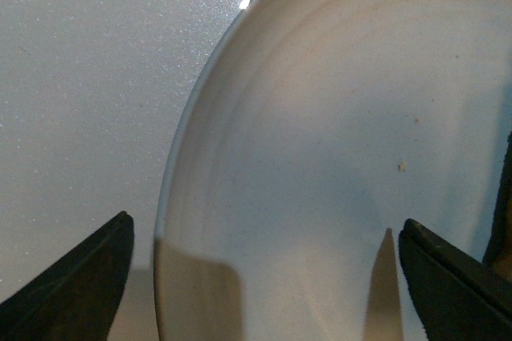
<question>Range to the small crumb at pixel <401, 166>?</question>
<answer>About 0.107 m from the camera.</answer>
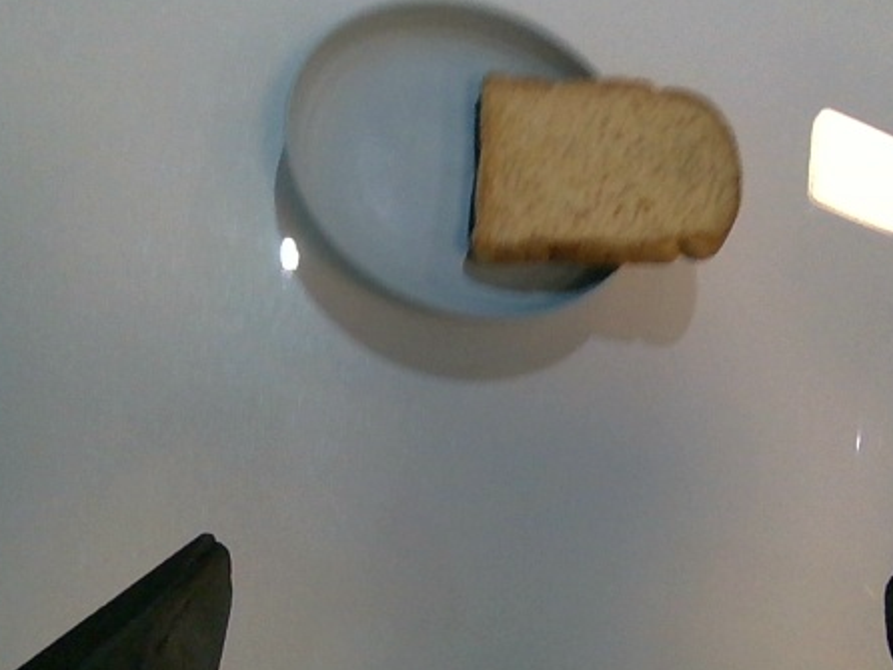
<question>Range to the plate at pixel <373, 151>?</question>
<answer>About 0.420 m from the camera.</answer>
